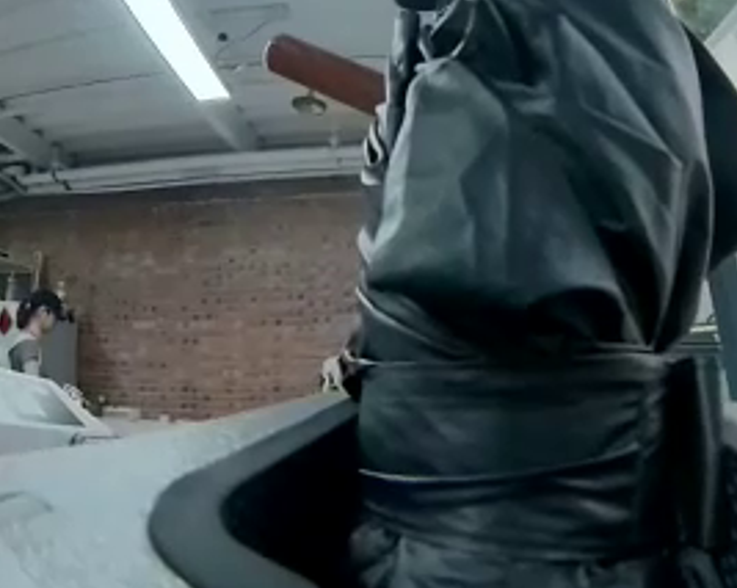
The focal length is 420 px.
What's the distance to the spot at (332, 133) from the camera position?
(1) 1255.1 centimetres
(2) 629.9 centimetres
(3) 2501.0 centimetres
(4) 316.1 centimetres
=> (4)
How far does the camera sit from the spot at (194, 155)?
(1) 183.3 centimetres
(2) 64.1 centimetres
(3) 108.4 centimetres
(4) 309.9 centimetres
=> (4)
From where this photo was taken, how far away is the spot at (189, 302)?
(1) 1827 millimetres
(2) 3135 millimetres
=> (2)
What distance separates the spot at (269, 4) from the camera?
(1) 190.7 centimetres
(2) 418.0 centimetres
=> (1)
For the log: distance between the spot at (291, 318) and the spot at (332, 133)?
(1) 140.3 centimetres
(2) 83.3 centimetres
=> (1)
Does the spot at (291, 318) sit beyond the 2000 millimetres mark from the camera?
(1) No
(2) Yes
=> (2)
